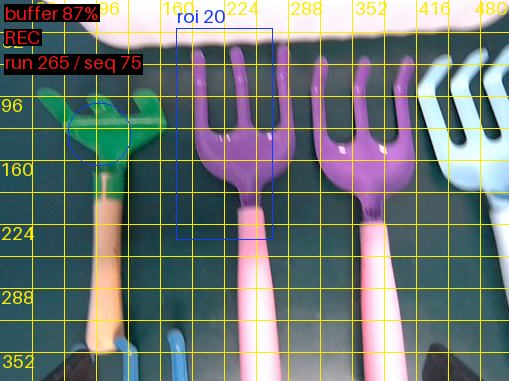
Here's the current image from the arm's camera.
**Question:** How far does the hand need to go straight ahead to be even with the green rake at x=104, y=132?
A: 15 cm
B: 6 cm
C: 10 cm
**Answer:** A

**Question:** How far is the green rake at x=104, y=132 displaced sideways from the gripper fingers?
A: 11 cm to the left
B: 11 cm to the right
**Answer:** A

